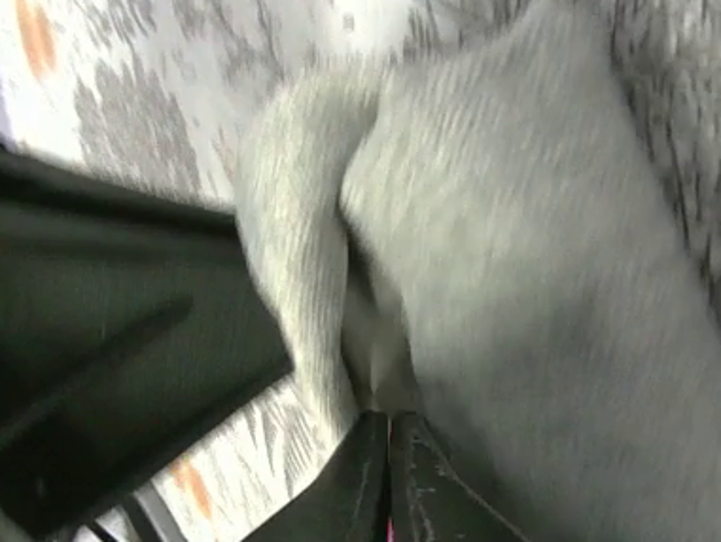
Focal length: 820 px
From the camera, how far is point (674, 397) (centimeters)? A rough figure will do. The camera is 10 centimeters from point (674, 397).
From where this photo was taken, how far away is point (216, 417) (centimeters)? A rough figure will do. About 16 centimeters.
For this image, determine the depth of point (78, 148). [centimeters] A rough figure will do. Point (78, 148) sits about 39 centimeters away.
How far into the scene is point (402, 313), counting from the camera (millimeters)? 121 millimeters, roughly.
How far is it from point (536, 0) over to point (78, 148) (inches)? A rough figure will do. Approximately 13 inches.
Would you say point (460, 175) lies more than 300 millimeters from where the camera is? nope
